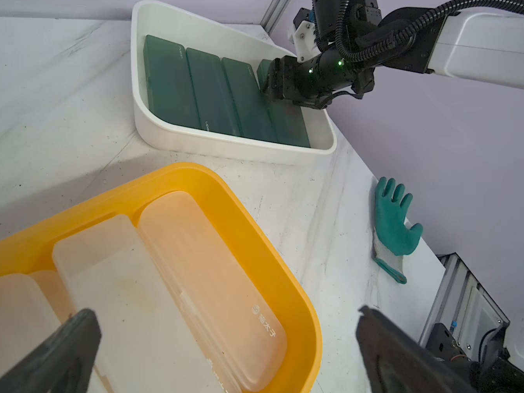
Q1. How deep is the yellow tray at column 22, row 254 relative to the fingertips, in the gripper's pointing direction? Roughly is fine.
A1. Around 10cm.

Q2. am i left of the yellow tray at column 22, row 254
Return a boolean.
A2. False

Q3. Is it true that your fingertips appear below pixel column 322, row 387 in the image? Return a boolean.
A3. False.

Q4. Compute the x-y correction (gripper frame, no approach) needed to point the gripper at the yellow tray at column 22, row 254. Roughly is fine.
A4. Left: 17cm, down: 6cm.

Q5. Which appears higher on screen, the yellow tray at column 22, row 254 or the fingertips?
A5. The yellow tray at column 22, row 254.

